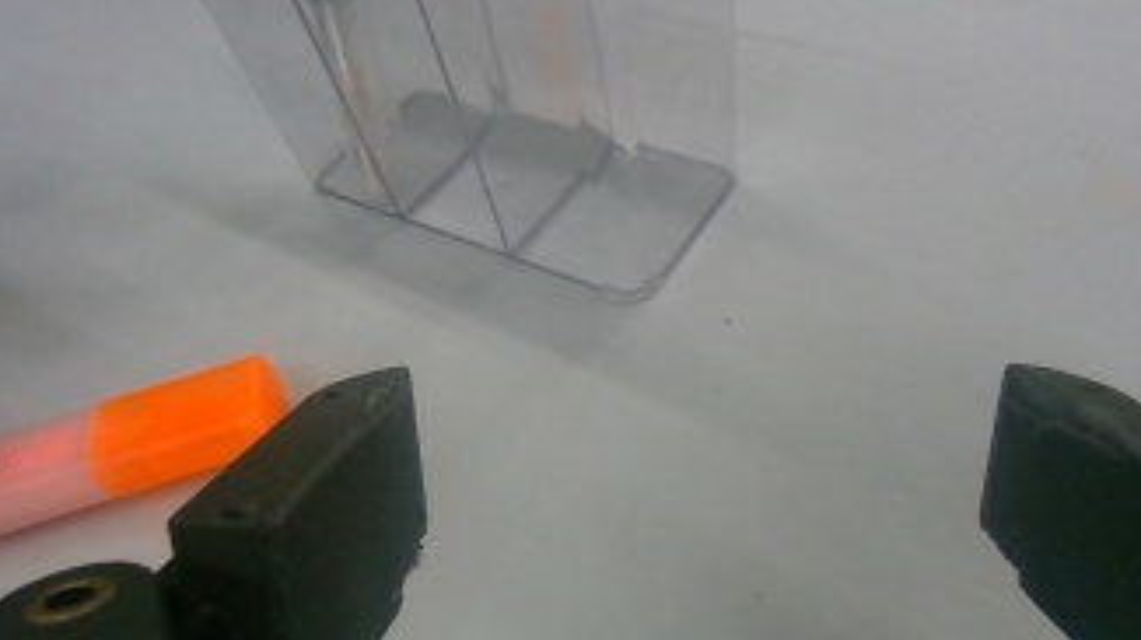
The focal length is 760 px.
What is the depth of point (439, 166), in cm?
19.6
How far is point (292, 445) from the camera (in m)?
0.078
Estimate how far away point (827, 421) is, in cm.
17.3
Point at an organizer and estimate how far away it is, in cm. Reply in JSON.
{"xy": [512, 120], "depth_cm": 16.7}
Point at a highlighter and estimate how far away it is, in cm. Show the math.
Pixel: (162, 431)
Endpoints: (76, 413), (104, 500)
Size in the image = √((104 - 76)² + (500 - 413)²) = 91 px
Actual size ≈ 2.2 cm
Distance from the camera = focal length · actual size / size in the image = 760 · 2.2 / 91 = 18.4 cm
